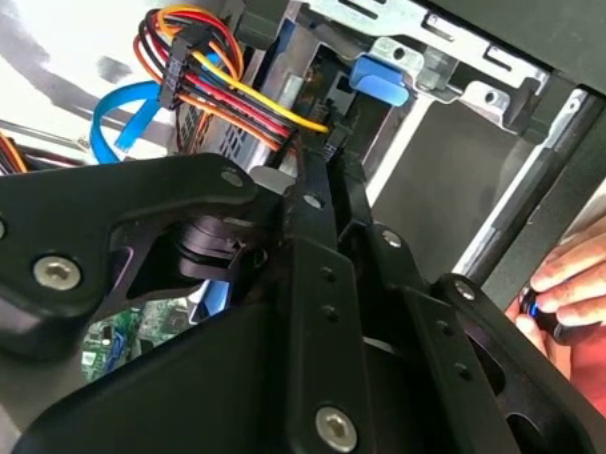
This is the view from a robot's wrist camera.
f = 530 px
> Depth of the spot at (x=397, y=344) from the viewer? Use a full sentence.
The camera sees the spot at (x=397, y=344) at a depth of 3.9 in.
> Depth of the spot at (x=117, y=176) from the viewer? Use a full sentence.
The camera sees the spot at (x=117, y=176) at a depth of 3.7 in.
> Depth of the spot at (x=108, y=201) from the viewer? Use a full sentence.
The camera sees the spot at (x=108, y=201) at a depth of 3.4 in.
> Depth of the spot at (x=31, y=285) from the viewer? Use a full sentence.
The camera sees the spot at (x=31, y=285) at a depth of 2.6 in.
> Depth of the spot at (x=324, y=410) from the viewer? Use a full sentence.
The camera sees the spot at (x=324, y=410) at a depth of 2.7 in.
